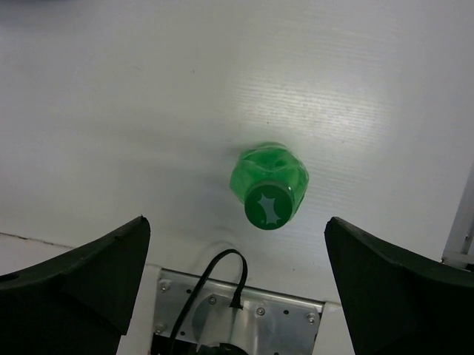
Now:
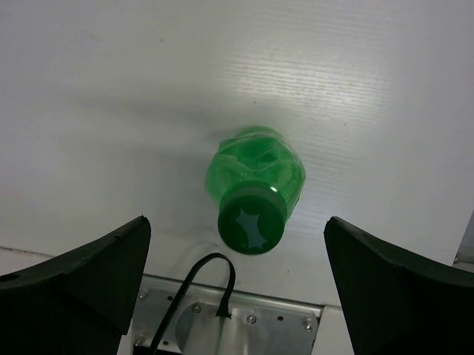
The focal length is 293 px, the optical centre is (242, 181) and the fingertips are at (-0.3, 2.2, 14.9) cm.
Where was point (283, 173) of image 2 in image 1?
[291, 174]
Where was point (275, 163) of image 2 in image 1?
[286, 166]
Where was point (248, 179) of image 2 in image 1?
[265, 177]
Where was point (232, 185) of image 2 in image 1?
[253, 180]
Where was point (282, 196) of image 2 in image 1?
[291, 189]
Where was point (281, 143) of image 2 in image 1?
[290, 153]
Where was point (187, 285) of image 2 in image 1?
[204, 280]
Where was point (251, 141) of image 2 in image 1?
[267, 151]
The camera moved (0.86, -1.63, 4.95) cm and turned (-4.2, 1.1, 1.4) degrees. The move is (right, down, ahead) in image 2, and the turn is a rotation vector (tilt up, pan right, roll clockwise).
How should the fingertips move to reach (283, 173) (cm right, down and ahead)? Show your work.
Same point in image 1: (291, 174)
Lens distortion: small
Without the rotation = (291, 174) rotated by (4.2, -1.1, -1.4) degrees = (285, 151)
Disparity in y = 151 - 173 = -22 px
Pixels from centre = 151 - 181 = -30 px
Depth = (focal length * move down - pixels from centre * move ahead) / disparity = (293 * (-1.63) - (-30) * 4.95) / (-22) = (-477.59 - (-148.5)) / (-22) = -329.09 / (-22) = 15.0 cm
Right of the camera = (x - centre x) * depth / focal length = (283 - 242) * 15.0 / 293 = 2.1 cm
Down from the camera = (y - centre y) * depth / focal length = (173 - 181) * 15.0 / 293 = -0.4 cm
Offset = (right, down, depth) - fingertips = (2.1, -0.4, 15.0) - (-0.3, 2.2, 14.9) = (2.4, -2.6, 0.1) cm
If I closed now, would that point be between the fingertips? no
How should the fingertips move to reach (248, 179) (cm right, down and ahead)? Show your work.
Same point in image 1: (265, 177)
Lens distortion: small
Without the rotation = (265, 177) rotated by (4.2, -1.1, -1.4) degrees = (259, 155)
Disparity in y = 155 - 179 = -24 px
Pixels from centre = 155 - 181 = -26 px
Depth = (focal length * move down - pixels from centre * move ahead) / disparity = (293 * (-1.63) - (-26) * 4.95) / (-24) = (-477.59 - (-128.7)) / (-24) = -348.89 / (-24) = 14.5 cm
Right of the camera = (x - centre x) * depth / focal length = (248 - 242) * 14.5 / 293 = 0.3 cm
Down from the camera = (y - centre y) * depth / focal length = (179 - 181) * 14.5 / 293 = -0.1 cm
Offset = (right, down, depth) - fingertips = (0.3, -0.1, 14.5) - (-0.3, 2.2, 14.9) = (0.6, -2.3, -0.4) cm
If I closed now, would that point be between the fingertips? maybe
